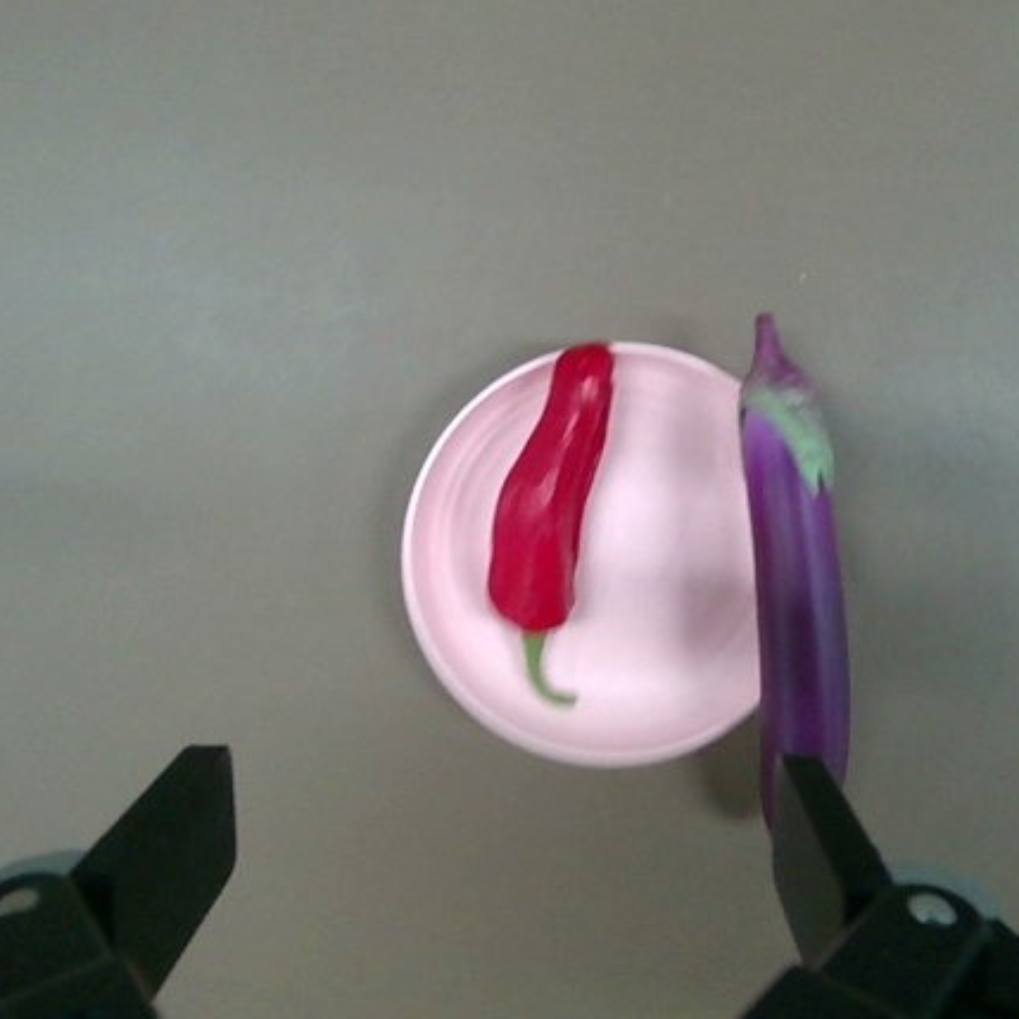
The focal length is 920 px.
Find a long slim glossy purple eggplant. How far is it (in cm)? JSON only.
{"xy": [785, 447], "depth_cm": 37.3}
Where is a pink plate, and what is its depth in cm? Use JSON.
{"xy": [654, 652], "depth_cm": 45.9}
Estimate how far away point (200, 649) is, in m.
0.455
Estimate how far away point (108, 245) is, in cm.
43.8
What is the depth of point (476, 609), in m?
0.448
